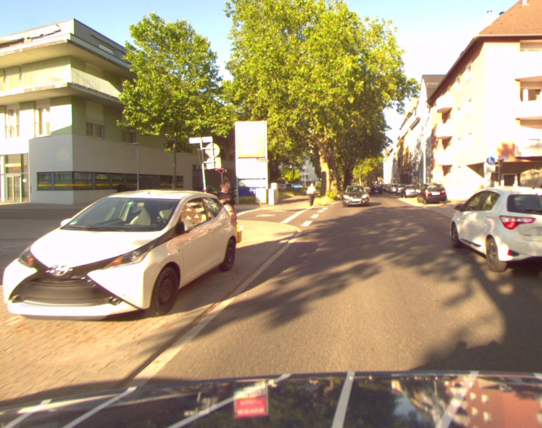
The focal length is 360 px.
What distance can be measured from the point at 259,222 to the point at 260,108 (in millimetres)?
20284

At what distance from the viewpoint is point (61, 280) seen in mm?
4346

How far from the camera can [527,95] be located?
22.4m

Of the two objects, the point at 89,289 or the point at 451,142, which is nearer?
the point at 89,289

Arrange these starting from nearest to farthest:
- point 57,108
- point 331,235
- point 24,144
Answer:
point 331,235, point 57,108, point 24,144

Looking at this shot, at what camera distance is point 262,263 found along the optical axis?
8336 millimetres

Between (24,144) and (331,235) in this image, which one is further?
(24,144)

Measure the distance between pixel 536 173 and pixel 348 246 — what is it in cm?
2206

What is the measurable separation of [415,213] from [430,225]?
450 cm

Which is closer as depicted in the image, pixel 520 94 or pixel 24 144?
pixel 520 94

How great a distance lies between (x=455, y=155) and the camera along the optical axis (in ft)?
101

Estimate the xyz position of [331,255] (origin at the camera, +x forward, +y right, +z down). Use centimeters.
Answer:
(873, 153, 99)

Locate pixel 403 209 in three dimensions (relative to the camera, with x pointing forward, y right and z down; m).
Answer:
(20.17, 7.82, -0.20)

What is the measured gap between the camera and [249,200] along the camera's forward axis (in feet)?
96.8

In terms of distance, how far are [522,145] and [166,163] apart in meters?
34.5

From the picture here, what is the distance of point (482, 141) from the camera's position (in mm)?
23291

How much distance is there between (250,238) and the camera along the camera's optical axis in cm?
1208

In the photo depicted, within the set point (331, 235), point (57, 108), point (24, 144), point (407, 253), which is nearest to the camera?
point (407, 253)

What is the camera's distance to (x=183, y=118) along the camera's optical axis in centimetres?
3166

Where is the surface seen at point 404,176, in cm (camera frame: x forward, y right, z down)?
(7423, 2931, -800)

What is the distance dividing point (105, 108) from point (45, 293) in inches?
1269

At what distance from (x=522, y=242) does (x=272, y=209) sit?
19.9 m

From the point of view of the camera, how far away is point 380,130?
66535mm
